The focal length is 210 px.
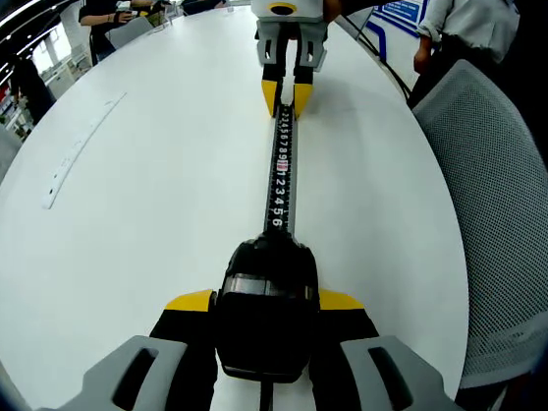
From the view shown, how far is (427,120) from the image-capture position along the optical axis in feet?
0.871

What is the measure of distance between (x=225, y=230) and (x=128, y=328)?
0.453 ft

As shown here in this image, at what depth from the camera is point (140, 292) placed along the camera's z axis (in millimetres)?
148

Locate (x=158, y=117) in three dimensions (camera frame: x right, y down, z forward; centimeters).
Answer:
(-17.9, -13.4, 26.4)

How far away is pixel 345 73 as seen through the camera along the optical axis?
1.123 ft

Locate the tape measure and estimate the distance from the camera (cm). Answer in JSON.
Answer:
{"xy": [268, 283], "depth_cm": 7.4}

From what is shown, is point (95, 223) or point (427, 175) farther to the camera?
point (427, 175)

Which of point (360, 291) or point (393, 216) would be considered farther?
point (393, 216)

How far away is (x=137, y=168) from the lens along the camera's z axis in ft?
0.707

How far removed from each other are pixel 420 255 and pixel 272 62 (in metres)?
0.277

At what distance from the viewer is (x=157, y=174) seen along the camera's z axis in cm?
21.1

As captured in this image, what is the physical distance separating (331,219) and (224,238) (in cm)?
9.9

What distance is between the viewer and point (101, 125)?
26.9cm

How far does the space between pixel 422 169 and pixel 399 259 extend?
137 mm

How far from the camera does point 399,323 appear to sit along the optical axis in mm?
140

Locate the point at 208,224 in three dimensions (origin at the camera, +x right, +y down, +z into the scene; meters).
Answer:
(-0.060, 0.018, 0.183)

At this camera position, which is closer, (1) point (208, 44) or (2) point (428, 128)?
(2) point (428, 128)

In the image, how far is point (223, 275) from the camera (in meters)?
0.162

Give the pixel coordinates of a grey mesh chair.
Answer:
(493, 213)
